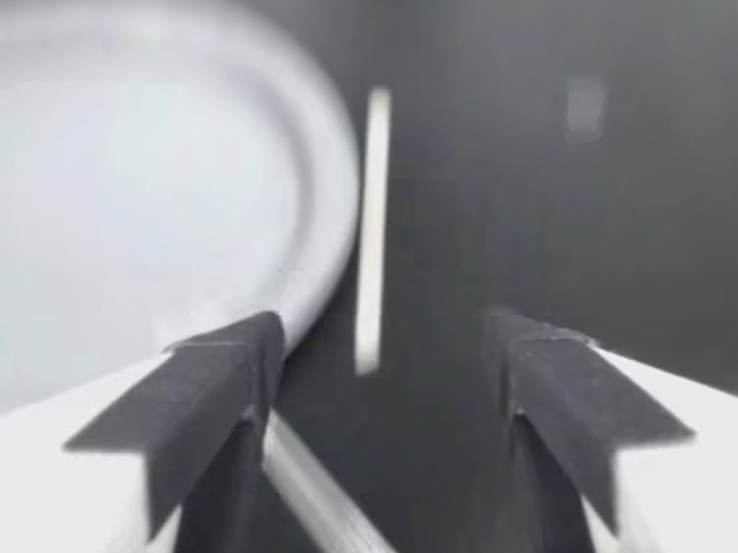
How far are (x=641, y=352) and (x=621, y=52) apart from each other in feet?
0.613

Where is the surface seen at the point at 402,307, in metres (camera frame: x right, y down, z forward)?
(0.015, 0.014, 0.394)

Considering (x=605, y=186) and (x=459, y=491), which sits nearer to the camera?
(x=459, y=491)

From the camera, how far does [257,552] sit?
0.334 meters

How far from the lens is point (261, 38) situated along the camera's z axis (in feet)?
1.589

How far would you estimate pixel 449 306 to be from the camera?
39.6 centimetres

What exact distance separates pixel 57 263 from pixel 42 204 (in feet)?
0.112

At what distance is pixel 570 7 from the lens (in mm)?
507

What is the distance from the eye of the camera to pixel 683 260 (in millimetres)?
413

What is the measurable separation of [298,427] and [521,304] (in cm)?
11.5

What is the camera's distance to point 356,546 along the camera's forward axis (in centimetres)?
33.7

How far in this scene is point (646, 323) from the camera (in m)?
0.394

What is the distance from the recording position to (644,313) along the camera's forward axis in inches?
15.63

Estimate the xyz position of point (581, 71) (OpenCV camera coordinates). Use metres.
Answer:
(0.115, -0.111, 0.477)

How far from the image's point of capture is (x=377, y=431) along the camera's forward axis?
0.361 metres

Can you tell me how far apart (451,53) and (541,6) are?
0.226ft

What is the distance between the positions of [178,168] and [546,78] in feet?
0.659

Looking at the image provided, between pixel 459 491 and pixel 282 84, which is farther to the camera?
pixel 282 84

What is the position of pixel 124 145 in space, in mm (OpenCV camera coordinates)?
(-118, -63, 431)

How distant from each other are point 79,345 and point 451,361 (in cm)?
15.6
